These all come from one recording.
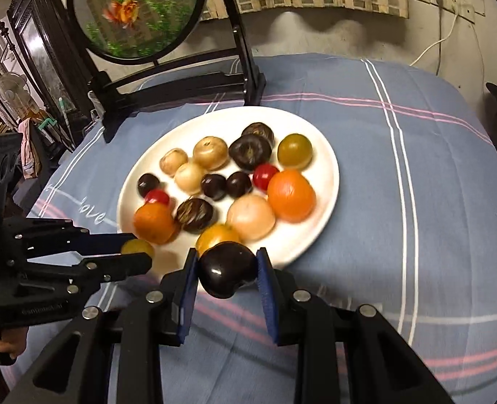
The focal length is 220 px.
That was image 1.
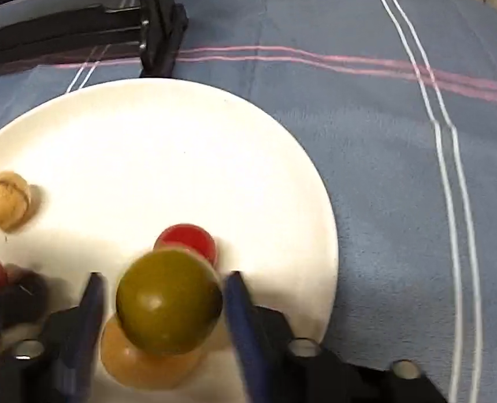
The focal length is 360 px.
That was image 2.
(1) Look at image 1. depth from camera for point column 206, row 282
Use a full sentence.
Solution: The range from the camera to point column 206, row 282 is 4.3 in.
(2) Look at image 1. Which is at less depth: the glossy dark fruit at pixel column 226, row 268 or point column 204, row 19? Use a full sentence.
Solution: Weighing the glossy dark fruit at pixel column 226, row 268 against point column 204, row 19 for camera distance, the nearer is the glossy dark fruit at pixel column 226, row 268.
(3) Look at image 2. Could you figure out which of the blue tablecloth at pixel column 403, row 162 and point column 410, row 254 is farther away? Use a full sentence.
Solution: Comparing how far the blue tablecloth at pixel column 403, row 162 and point column 410, row 254 are from the camera, the farther is the blue tablecloth at pixel column 403, row 162.
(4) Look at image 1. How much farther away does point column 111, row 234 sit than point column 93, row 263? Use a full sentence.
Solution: How much farther point column 111, row 234 is than point column 93, row 263 from the camera: 1.7 in.
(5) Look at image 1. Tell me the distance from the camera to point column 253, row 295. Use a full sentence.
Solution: Point column 253, row 295 appears at a camera distance of 7.3 in.
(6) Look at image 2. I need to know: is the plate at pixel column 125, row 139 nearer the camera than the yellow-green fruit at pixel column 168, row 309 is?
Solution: Nope
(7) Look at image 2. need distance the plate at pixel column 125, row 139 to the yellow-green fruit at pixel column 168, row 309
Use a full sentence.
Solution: The real-world distance between the plate at pixel column 125, row 139 and the yellow-green fruit at pixel column 168, row 309 is approximately 6.4 in.
